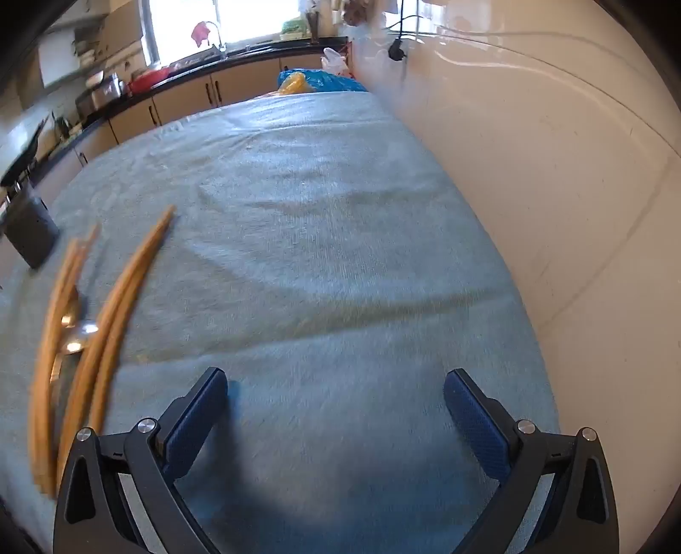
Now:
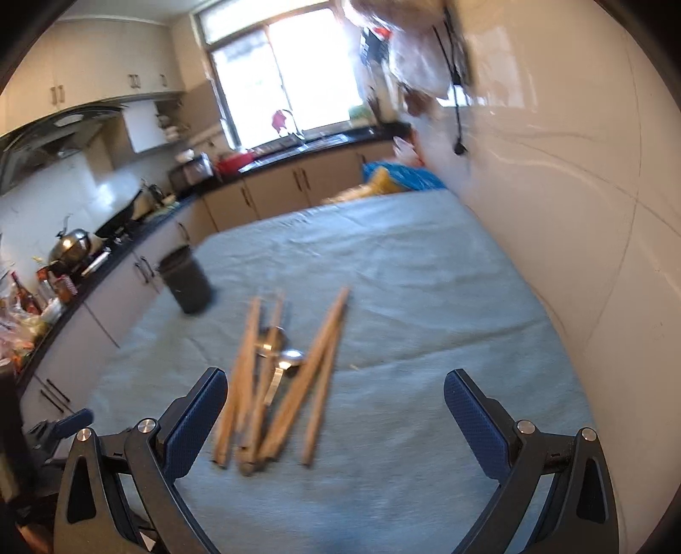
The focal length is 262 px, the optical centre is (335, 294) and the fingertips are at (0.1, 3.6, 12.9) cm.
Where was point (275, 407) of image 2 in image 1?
[61, 416]
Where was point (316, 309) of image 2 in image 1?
[127, 249]
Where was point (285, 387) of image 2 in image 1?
[70, 384]
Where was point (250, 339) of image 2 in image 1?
[53, 303]
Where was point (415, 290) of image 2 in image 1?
[273, 213]
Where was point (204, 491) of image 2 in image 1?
out of view
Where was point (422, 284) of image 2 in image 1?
[288, 202]
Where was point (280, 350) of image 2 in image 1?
[77, 321]
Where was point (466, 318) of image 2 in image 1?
[358, 273]
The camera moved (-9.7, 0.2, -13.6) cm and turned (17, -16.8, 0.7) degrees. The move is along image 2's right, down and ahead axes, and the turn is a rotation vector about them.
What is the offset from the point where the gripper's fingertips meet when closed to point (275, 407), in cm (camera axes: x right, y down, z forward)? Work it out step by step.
In image 1: (61, 416)
Lens distortion: too large to triangulate
Depth by eye ≈ 25.3 cm
Right of the camera ≈ -6.3 cm
Down from the camera ≈ 11.9 cm
From the fingertips = (right, down, depth) − fingertips = (-6.3, 11.9, 25.3) − (0.1, 3.6, 12.9) = (-6.4, 8.3, 12.4) cm
Between the fingers? no
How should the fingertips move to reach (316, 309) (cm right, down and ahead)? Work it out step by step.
In image 1: (127, 249)
Lens distortion: too large to triangulate
Depth by eye ≈ 36.0 cm
Right of the camera = (x − centre x) × depth ÷ focal length = (316 − 335) × 36.0 ÷ 262 = -2.6 cm
Down from the camera = (y − centre y) × depth ÷ focal length = (309 − 294) × 36.0 ÷ 262 = 2.1 cm
From the fingertips = (right, down, depth) − fingertips = (-2.6, 2.1, 36.0) − (0.1, 3.6, 12.9) = (-2.7, -1.5, 23.1) cm
Between the fingers? no
